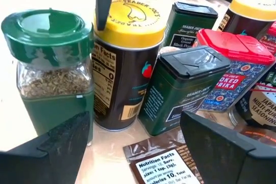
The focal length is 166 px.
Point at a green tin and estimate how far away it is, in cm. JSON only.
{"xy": [183, 82], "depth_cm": 11.6}
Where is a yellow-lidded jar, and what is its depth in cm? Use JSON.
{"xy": [127, 51], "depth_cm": 9.8}
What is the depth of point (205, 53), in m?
0.136
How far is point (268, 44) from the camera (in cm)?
21.3
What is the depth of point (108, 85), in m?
0.121
